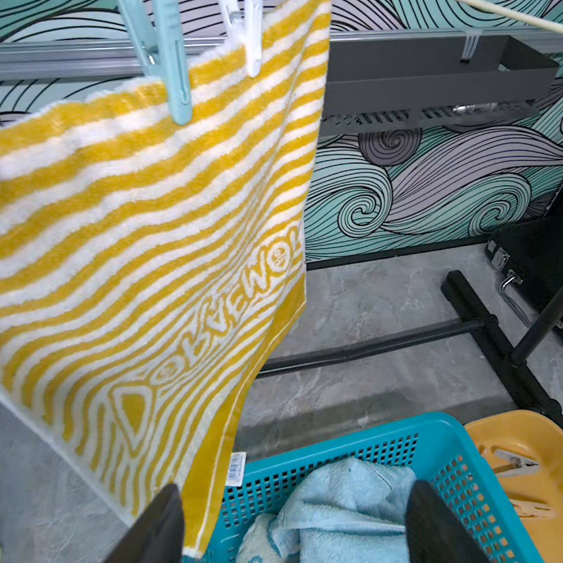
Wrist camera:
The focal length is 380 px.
Is the blue towel at pixel (322, 558) rightward of where the gripper currently is? Return a boolean.
Answer:
True
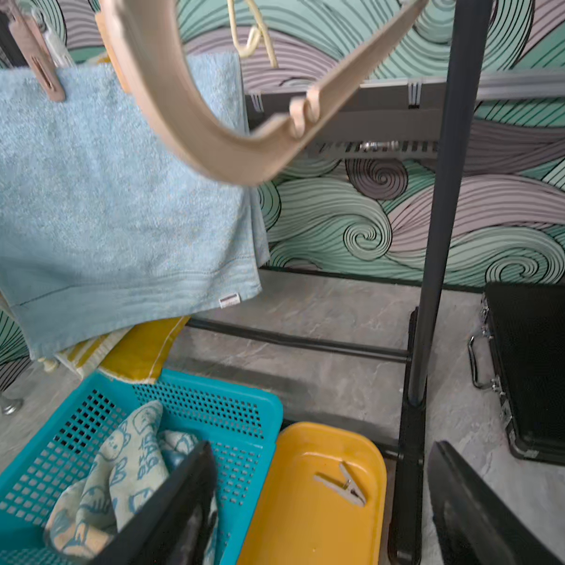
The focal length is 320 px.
Is the white clothespin at pixel (347, 491) rightward of where the gripper currently is? Return a boolean.
Answer:
True
